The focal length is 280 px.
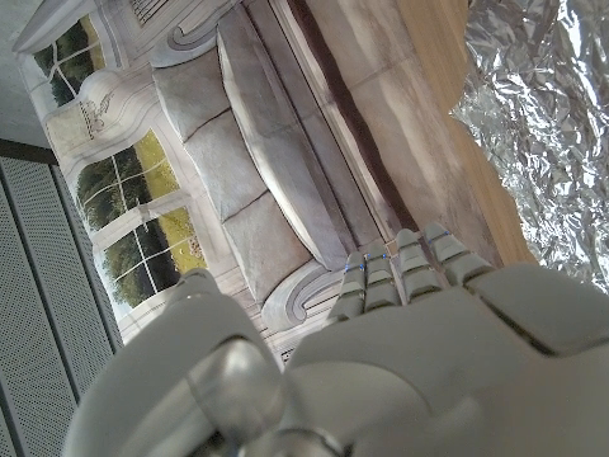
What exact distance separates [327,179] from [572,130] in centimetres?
38.9

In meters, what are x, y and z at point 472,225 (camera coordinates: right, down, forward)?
(0.324, -0.006, 0.517)

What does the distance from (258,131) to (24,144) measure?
1.42 metres

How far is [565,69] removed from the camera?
0.714 ft

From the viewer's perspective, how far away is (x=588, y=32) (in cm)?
18.9

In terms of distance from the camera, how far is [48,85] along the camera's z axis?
2.640 feet

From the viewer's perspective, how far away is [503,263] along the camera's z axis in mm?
505

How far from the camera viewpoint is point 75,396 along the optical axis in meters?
1.16

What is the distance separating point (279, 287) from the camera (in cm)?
61.4

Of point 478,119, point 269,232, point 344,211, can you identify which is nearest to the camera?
point 478,119

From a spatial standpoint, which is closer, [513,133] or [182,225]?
[513,133]

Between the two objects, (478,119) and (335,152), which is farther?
(335,152)

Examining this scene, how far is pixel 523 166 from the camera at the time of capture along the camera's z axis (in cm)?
30.8

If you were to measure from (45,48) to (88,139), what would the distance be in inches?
10.73

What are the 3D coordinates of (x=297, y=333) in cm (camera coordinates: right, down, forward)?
(-1.2, 20.5, 59.8)

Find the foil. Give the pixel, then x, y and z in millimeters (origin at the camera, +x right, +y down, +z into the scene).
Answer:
(598,128), at (232, -72, 207)

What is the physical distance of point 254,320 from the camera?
2.080ft

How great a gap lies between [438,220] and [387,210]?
9.9 cm
